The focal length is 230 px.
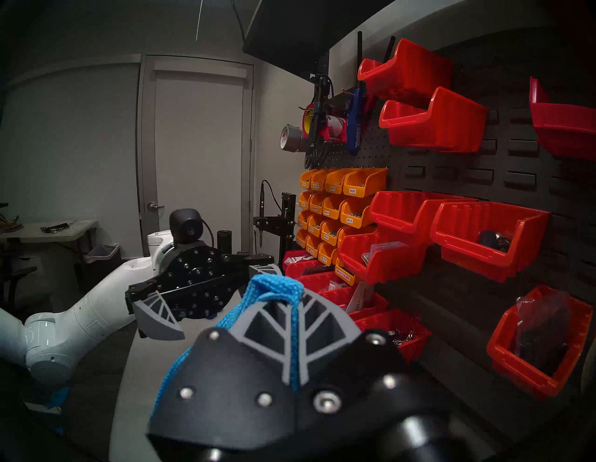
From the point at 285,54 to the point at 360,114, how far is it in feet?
1.605

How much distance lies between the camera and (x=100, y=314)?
318 mm

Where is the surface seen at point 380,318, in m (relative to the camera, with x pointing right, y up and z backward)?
(0.188, -0.195, -0.477)

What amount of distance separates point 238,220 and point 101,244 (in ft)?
4.695

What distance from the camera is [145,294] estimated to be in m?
0.177

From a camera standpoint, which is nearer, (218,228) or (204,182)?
(204,182)

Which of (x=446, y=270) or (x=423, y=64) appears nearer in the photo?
(x=423, y=64)

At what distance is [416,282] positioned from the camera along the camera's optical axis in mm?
481

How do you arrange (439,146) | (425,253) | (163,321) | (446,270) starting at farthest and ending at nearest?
(425,253)
(446,270)
(439,146)
(163,321)

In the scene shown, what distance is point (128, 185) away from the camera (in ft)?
6.656

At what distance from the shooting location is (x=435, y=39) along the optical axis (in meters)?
0.478

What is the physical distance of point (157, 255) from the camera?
0.324m

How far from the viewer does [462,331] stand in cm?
37.9

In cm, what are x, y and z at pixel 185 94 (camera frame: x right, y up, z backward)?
(-103.9, 128.6, -199.3)

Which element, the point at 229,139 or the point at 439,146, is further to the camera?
the point at 229,139

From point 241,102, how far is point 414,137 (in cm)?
233.2

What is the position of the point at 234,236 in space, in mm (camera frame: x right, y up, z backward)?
(-683, -87, -2559)

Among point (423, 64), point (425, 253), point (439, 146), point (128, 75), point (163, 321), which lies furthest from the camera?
point (128, 75)

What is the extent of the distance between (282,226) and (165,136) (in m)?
1.904

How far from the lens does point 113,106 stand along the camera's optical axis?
179.3 centimetres

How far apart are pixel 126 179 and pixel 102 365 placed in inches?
64.19

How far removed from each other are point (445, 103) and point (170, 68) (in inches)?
97.13

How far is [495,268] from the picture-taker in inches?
8.30
